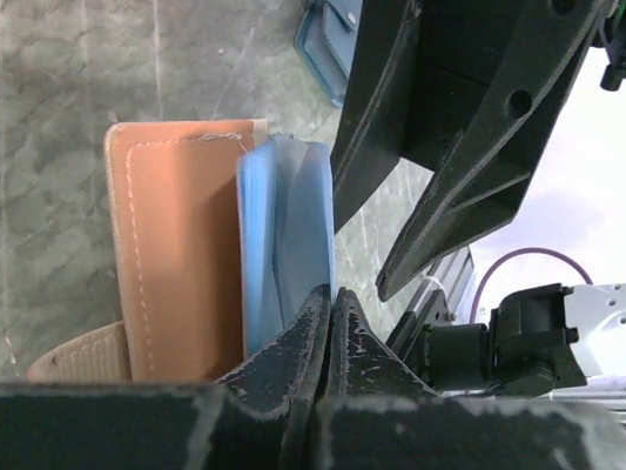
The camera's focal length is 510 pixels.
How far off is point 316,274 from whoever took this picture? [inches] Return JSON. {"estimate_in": 5.2}
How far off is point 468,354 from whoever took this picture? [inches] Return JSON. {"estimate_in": 17.7}
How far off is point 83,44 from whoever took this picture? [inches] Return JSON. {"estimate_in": 8.8}
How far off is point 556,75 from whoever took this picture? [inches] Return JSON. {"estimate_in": 6.2}
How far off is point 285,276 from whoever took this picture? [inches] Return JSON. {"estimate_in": 5.4}
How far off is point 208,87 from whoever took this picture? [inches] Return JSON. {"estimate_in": 11.4}
